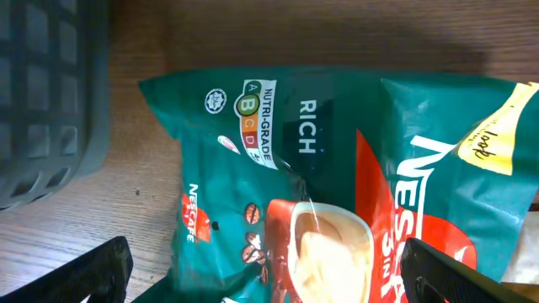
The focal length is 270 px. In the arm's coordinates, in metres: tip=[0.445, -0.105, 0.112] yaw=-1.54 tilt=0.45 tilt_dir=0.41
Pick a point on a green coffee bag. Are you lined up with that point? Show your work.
Green coffee bag: at (337, 211)
Spot straight below the gripper: (281, 219)
Error right in the picture ≈ 0.025 m
Error up in the picture ≈ 0.010 m
Picture right, in the arm's axes = (cos(yaw), sin(yaw)) = (cos(-1.54), sin(-1.54)) = (0.031, -1.000)
Picture up, in the arm's axes = (-sin(yaw), cos(yaw)) = (1.000, 0.031)
Move = error right · picture right + error up · picture up = 0.025 · (0.031, -1.000) + 0.010 · (1.000, 0.031) = (0.011, -0.025) m
Target = tip + move = (0.445, -0.105) + (0.011, -0.025) = (0.456, -0.130) m
Distance to move = √(0.011² + (-0.025)²) = 0.027 m
Lined up (within 0.02 m)? 0.027 ≥ 0.02, so no
